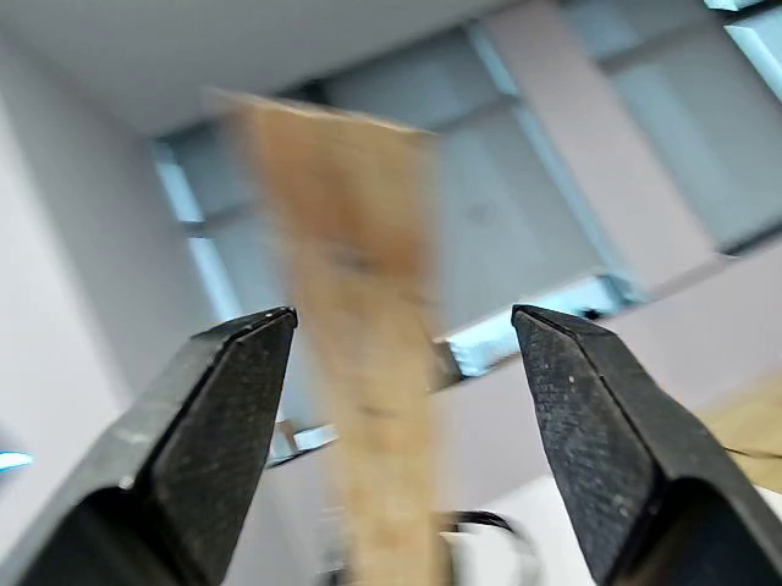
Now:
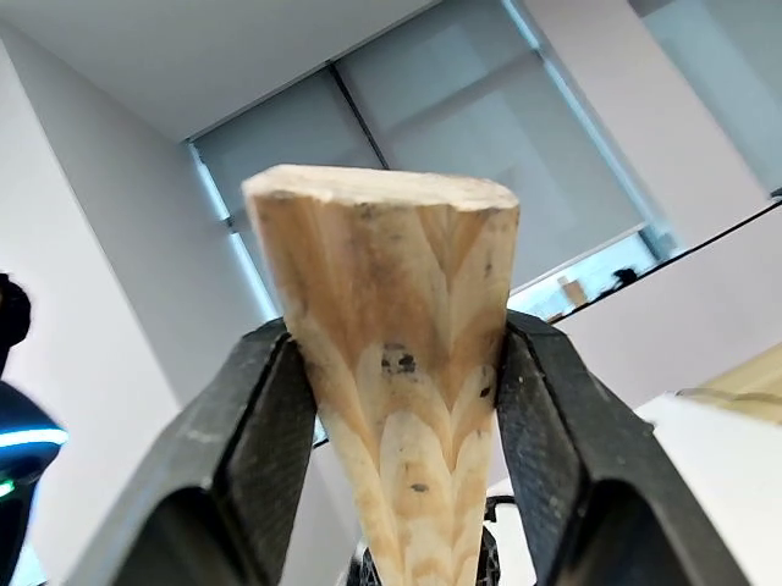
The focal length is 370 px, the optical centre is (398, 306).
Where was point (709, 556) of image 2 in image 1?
on the gripper
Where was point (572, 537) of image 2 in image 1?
on the gripper
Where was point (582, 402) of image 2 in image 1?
on the gripper
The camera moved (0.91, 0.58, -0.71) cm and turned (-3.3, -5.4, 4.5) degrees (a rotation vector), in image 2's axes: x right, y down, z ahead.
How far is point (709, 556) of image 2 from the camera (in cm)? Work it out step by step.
Match in image 1: it moves with the camera, so can't triangulate
Depth by eye ≈ 4.2 cm
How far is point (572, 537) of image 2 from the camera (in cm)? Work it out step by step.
Match in image 1: it moves with the camera, so can't triangulate
Depth by eye ≈ 5.6 cm
